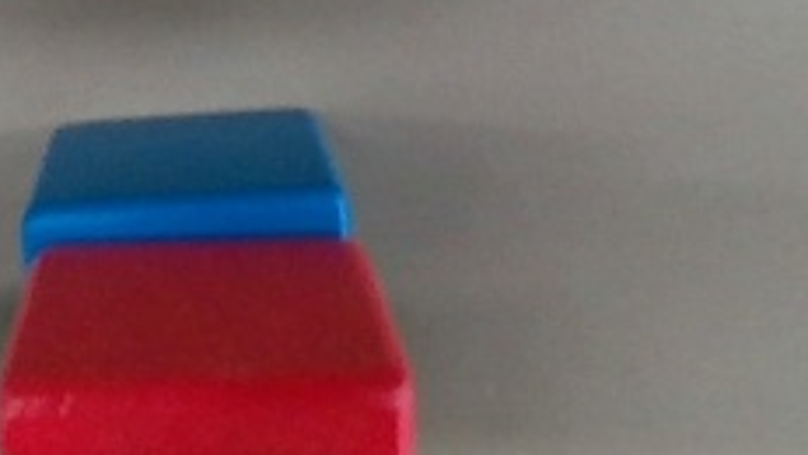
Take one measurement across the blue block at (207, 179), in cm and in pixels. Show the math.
Real size: about 4.9 cm
Opposite edges: (31, 193), (338, 169)
Apparent size = sqrt((338 - 31)^2 + (193 - 169)^2) = 308 px
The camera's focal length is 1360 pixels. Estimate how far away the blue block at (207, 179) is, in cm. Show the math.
Depth = focal length * real size / apparent size = 1360 * 4.9 / 308 = 21.6 cm
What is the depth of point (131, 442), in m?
0.161
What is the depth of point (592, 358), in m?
0.265
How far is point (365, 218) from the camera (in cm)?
25.6
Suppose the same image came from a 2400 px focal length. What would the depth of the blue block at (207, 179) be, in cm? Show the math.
Depth = focal length * real size / apparent size = 2400 * 4.9 / 308 = 38.2 cm
